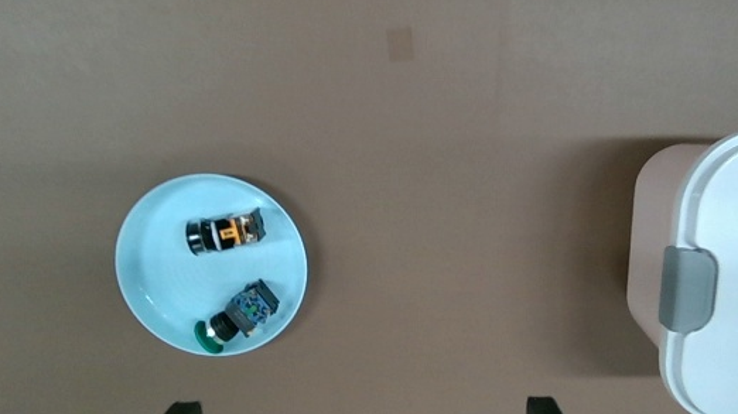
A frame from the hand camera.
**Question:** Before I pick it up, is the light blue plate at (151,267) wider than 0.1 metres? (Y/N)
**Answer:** Y

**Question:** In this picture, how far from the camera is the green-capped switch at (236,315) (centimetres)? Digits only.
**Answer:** 52.3

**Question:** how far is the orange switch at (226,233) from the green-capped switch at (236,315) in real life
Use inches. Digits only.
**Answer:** 3.2

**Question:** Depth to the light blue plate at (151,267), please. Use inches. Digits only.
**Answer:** 21.4

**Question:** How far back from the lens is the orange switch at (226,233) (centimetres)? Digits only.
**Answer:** 50.5

